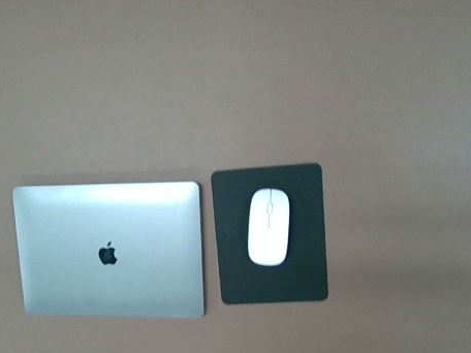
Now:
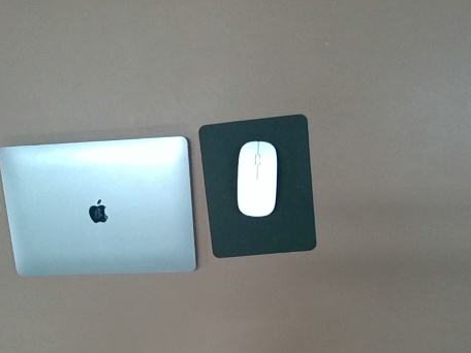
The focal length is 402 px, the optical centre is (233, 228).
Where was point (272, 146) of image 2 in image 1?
[284, 194]
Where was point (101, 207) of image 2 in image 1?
[111, 250]
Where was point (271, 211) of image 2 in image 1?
[282, 259]
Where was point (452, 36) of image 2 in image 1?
out of view
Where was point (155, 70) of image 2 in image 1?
[169, 116]
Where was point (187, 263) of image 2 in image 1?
[195, 309]
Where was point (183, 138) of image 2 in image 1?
[195, 184]
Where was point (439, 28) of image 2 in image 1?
[459, 80]
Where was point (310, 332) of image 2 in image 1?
out of view
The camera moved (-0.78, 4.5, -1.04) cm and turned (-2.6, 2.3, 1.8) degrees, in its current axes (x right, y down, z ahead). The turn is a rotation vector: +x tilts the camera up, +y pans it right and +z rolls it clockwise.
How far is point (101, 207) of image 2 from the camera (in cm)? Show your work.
In image 1: (111, 250)
Lens distortion: small
Corrected for the turn = (111, 250) rotated by (2.6, -2.3, -1.8) degrees = (94, 236)
Shift in y = 236 - 207 = 29 px
Pixels from centre = 236 - 228 = 8 px
Depth = (focal length · move down - pixels from centre · move ahead) / shift = (402 · 4.5 - 8 · (-1.04)) / 29 = (1809 - (-8.32)) / 29 = 1817.32 / 29 = 62.7 cm
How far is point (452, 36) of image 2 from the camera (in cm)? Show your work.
In image 1: out of view, so can't triangulate
Depth ≈ 56.5 cm
